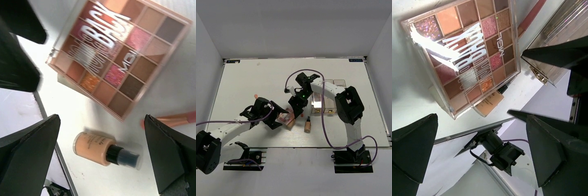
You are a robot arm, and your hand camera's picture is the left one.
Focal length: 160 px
**Determine whether the thin pink stick located at (194,116) is located at a distance greater than 0.06 metres from the camera. Return a boolean.**
True

**I need to know which of point (173,156) and point (55,92) is farther from the camera.**
Point (55,92).

**How much is the distance from point (148,159) to the thin pink stick located at (194,116) (metres)?**
0.089 metres.

**Camera distance of point (108,172) (metres)?**
0.261 metres.

**Point (148,159): less than 0.1 metres from camera? Return a boolean.**
False

